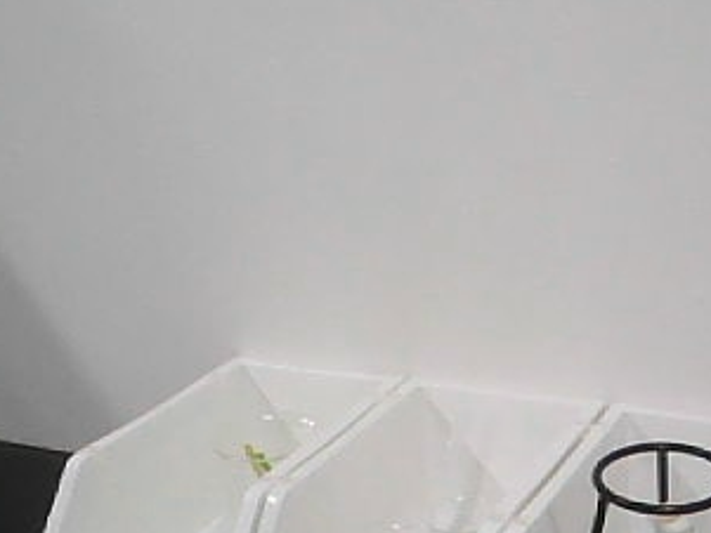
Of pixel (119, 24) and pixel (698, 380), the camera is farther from pixel (119, 24).
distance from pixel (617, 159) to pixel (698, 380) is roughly 15.8 cm
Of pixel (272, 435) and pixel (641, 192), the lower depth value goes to pixel (641, 192).
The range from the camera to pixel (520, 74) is 75.7 cm.
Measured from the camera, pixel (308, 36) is 83.0 cm away.
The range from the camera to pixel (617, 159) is 73.8 cm.
